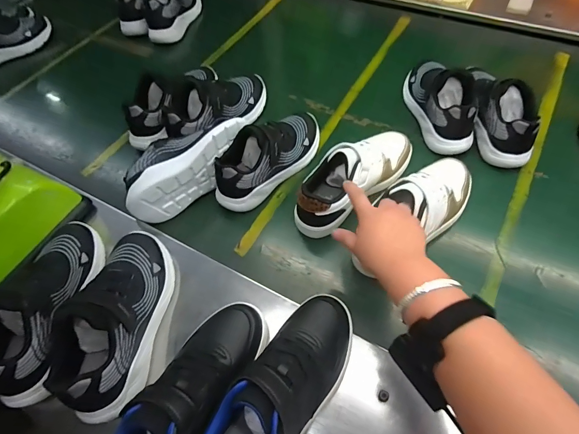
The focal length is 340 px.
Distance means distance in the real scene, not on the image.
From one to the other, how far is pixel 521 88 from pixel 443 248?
280mm

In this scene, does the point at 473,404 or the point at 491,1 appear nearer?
the point at 473,404

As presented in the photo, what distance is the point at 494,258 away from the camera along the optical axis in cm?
46.2

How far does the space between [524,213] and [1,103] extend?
1.298 m

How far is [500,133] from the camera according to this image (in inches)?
20.51

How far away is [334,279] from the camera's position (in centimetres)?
49.3

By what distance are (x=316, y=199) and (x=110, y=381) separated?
31.9 centimetres

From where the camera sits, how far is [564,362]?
1.260ft

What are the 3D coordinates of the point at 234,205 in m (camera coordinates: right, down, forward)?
(-0.087, -0.017, 0.555)

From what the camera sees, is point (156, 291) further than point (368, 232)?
Yes

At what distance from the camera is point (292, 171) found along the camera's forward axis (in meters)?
0.588

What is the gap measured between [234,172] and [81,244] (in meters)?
0.228

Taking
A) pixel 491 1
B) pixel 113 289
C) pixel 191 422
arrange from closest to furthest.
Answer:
1. pixel 191 422
2. pixel 113 289
3. pixel 491 1

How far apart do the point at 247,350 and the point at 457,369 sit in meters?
0.224

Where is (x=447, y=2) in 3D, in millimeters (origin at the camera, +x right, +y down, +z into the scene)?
(363, -488, 780)

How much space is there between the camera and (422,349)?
26.9 centimetres

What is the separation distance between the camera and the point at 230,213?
575 mm

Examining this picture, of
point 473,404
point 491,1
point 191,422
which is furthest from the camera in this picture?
point 491,1

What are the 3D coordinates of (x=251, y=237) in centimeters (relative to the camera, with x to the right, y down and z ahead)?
(-5.9, 3.3, 54.7)

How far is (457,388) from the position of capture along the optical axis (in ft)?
0.763

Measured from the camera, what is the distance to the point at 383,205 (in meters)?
0.400

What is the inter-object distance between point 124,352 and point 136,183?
0.266 m

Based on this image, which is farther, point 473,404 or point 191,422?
point 191,422
